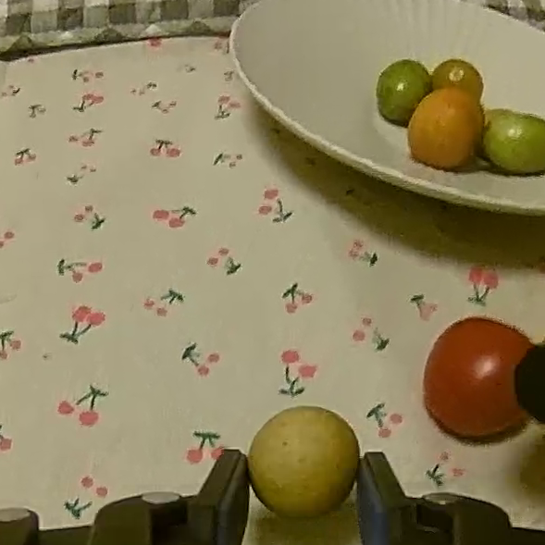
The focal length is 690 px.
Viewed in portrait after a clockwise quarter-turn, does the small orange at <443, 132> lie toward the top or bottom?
Bottom

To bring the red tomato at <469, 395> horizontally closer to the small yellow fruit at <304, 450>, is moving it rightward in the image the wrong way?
Yes

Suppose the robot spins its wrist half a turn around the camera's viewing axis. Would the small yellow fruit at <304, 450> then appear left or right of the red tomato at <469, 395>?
Right

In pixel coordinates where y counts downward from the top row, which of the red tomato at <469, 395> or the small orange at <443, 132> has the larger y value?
The red tomato

